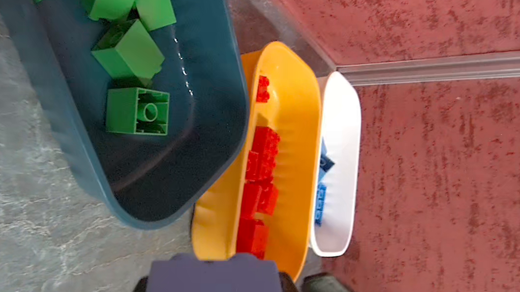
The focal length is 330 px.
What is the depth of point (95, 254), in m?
0.264
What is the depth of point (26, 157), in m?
0.225
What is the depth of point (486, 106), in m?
0.582
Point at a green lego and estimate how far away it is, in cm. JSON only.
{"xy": [138, 107], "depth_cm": 25.0}
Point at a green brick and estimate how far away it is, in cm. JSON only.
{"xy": [155, 9], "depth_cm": 27.8}
